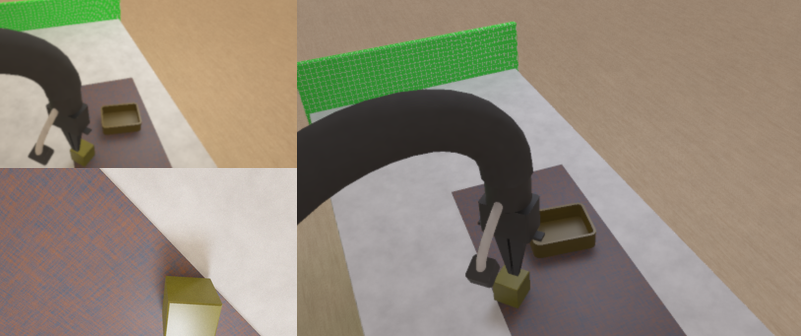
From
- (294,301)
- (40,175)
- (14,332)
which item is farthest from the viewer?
(14,332)

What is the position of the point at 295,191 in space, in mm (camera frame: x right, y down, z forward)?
(148, -61, 227)

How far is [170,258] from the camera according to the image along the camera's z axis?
0.26 m

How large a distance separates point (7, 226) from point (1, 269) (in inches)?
2.21

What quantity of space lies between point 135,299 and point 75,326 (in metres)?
0.09

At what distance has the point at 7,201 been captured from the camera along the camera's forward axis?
0.23m

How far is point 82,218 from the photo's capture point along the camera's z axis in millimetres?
238

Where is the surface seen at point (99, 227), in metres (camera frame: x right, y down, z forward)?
(-0.053, -0.027, 0.242)

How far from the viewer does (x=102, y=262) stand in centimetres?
25.8

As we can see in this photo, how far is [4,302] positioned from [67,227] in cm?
13.7

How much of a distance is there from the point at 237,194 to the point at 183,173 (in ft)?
0.19

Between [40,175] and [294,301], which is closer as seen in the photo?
[40,175]

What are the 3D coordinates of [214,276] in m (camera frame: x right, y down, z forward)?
(0.078, 0.028, 0.266)

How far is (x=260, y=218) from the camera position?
0.24 m

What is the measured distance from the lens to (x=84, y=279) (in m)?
0.27

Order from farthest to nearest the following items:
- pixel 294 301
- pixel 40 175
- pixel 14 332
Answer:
pixel 14 332 → pixel 294 301 → pixel 40 175

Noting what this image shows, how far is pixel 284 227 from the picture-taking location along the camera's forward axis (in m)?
0.24

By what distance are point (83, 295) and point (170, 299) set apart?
0.383ft

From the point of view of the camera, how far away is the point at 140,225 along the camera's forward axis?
24.0 centimetres

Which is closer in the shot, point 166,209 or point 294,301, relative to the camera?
point 166,209

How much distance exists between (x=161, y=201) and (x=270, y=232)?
12.3 centimetres

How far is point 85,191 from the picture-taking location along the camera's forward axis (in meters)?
0.23
